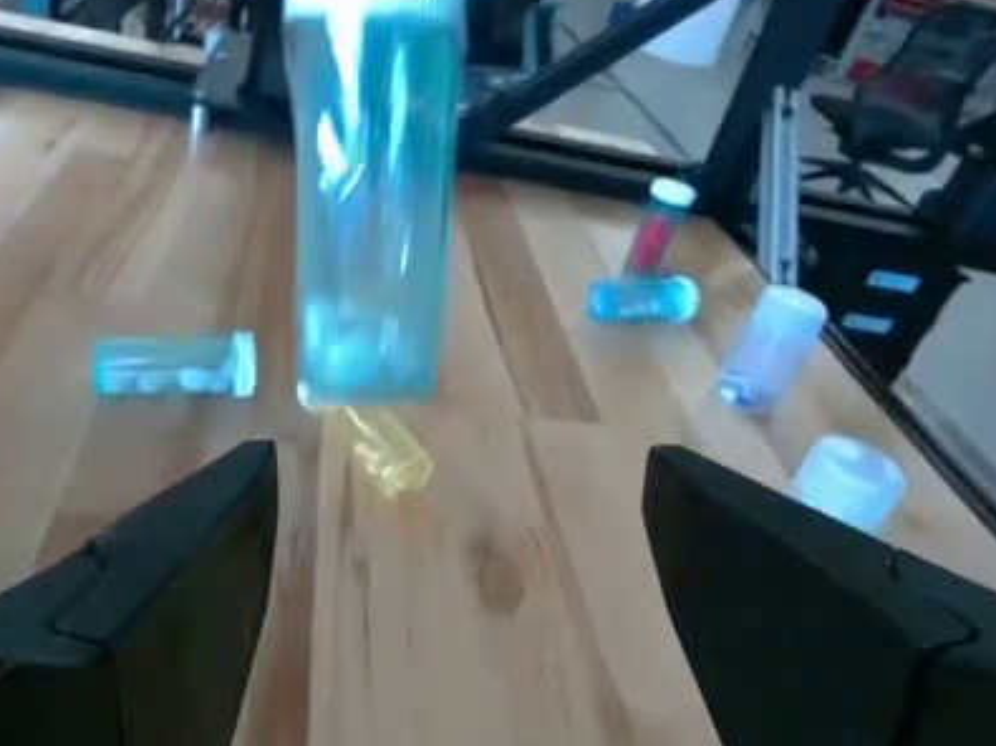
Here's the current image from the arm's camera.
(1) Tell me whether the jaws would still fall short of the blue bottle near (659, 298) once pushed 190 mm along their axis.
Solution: yes
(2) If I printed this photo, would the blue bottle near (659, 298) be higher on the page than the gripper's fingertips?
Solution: yes
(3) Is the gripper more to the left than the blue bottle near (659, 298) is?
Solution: yes
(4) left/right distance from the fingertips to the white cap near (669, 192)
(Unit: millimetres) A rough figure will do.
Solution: right by 155 mm
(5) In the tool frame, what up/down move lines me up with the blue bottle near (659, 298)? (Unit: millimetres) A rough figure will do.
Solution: down by 84 mm
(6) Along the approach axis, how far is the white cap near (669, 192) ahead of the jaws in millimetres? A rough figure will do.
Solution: approximately 416 mm
